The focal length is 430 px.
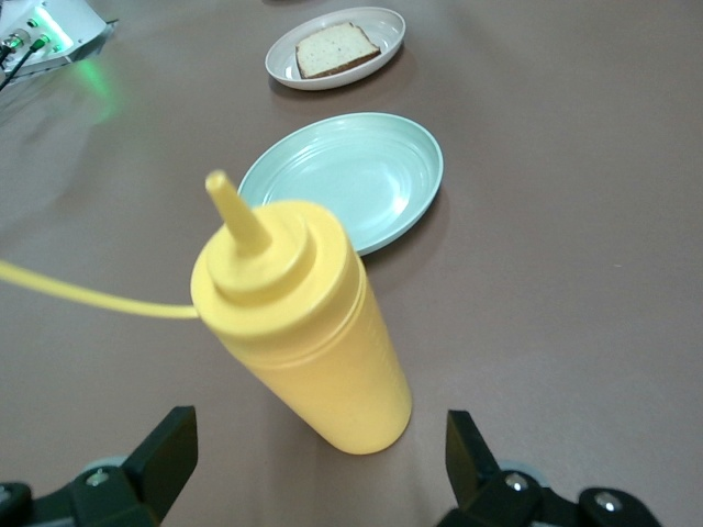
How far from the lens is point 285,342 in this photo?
144 mm

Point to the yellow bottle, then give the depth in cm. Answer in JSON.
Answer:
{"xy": [302, 331], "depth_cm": 14.3}

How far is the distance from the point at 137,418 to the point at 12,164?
56.0cm

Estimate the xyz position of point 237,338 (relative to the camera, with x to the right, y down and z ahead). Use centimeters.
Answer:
(-3.9, 2.5, 14.2)

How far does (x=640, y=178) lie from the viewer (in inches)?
13.46

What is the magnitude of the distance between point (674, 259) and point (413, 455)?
0.22 metres

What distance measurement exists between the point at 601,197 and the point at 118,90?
0.76 meters

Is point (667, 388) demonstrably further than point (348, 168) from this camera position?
No

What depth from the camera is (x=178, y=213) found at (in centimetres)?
46.6

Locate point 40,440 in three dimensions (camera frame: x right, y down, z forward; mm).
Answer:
(-245, 137, 328)

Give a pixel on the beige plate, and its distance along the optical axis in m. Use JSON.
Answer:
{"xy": [388, 24], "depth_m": 0.592}

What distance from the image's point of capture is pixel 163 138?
0.58 metres

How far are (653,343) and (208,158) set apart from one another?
0.48 metres

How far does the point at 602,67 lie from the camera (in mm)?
443

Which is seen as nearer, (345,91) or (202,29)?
(345,91)

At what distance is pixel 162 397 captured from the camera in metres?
0.33

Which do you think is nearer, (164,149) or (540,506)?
(540,506)

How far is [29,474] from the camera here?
31.2cm

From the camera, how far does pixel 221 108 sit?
1.948ft
